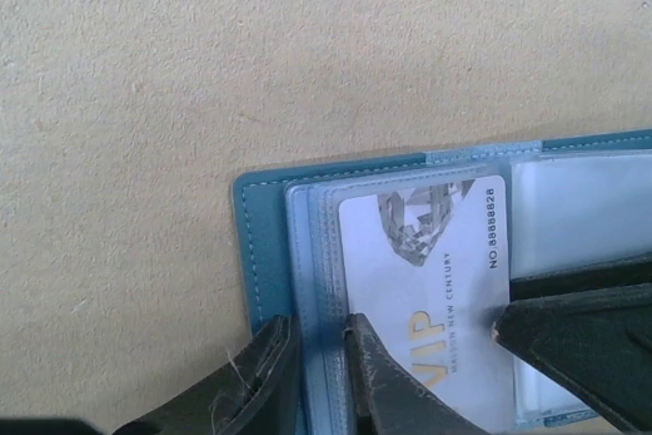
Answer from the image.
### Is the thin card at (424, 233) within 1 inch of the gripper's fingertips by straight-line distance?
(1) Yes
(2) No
2

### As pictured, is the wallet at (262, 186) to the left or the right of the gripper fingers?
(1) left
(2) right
1

